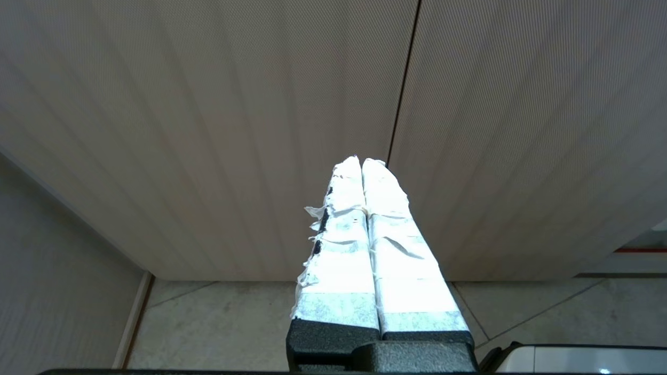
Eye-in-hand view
Question: Which of the spot at [651, 41] and the spot at [645, 132] is the camera farther from?
[A] the spot at [645, 132]
[B] the spot at [651, 41]
Answer: A

Question: Figure out whether the spot at [600, 25] or the spot at [73, 281] is nearer the camera.
[A] the spot at [600, 25]
[B] the spot at [73, 281]
Answer: A

Question: If you measured from the camera, would the spot at [552, 139] or the spot at [594, 86] be closer?
[A] the spot at [594, 86]
[B] the spot at [552, 139]
Answer: A

Question: Say the depth of the spot at [432, 97].
[A] 4.2cm
[B] 8.3cm
[C] 16.2cm
[D] 31.7cm
Answer: D

Question: Length of the straight line joining the spot at [651, 41] and the spot at [432, 97]?
[A] 16.7cm
[B] 9.1cm
Answer: A

Question: How far would I have to move to get from the spot at [600, 25] to the spot at [552, 139] in a straight line?
[A] 12.9cm
[B] 27.4cm
Answer: A

